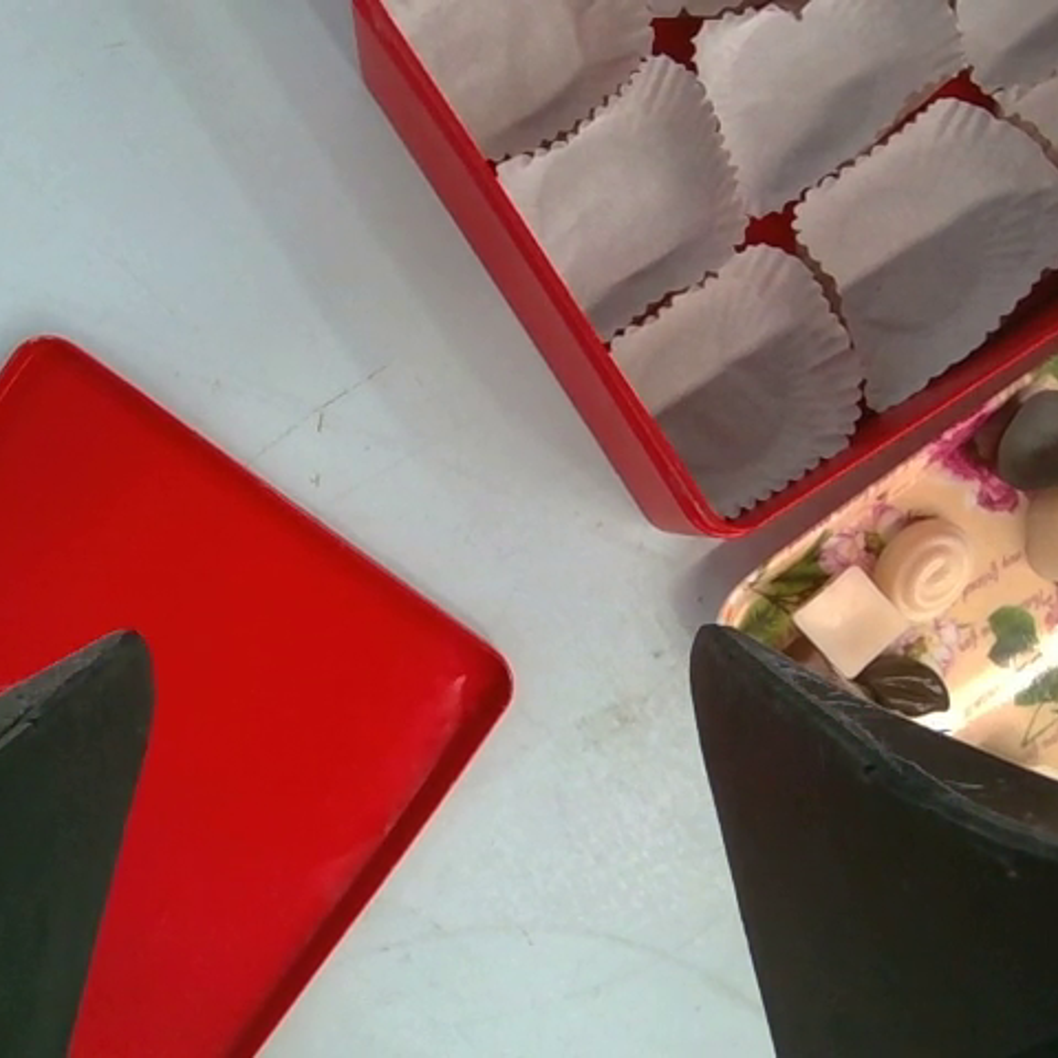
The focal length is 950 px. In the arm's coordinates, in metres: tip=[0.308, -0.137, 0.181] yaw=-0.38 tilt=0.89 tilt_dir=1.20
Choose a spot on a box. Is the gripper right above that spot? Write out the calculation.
Box: at (525, 289)
Spot straight below the gripper: (430, 585)
Offset right in the picture ≈ 0.031 m
Offset up in the picture ≈ 0.091 m
Picture right, in the arm's axes = (cos(yaw), sin(yaw)) = (cos(-0.38), sin(-0.38)) = (0.929, -0.371)
Picture up, in the arm's axes = (-sin(yaw), cos(yaw)) = (0.371, 0.929)
Move = offset right * picture right + offset up * picture up = 0.031 * (0.929, -0.371) + 0.091 * (0.371, 0.929) = (0.063, 0.073) m
Target = tip + move = (0.308, -0.137) + (0.063, 0.073) = (0.371, -0.064) m
Distance to move = sqrt(0.063^2 + 0.073^2) = 0.096 m
Lined up (within 0.02 m)? 0.096 >= 0.02, so no
